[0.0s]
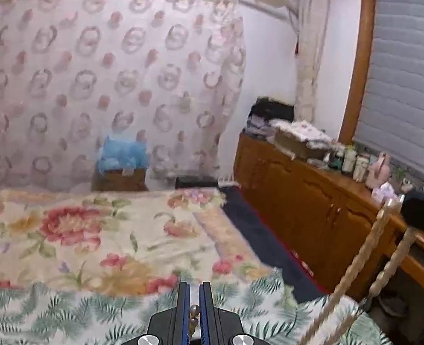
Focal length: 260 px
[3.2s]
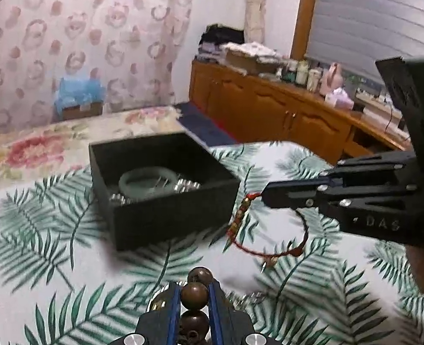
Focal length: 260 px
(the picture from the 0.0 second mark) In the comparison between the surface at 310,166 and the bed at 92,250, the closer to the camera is the bed at 92,250.
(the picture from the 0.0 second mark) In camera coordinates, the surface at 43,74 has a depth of 148.4 centimeters.
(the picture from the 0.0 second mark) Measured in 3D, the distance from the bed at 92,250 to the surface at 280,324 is 73.4 centimeters.
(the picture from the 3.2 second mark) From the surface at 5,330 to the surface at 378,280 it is 38.0 centimeters.
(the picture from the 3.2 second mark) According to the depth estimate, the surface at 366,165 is 19.1 centimeters from the camera.
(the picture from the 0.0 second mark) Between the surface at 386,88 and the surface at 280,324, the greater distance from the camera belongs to the surface at 386,88.
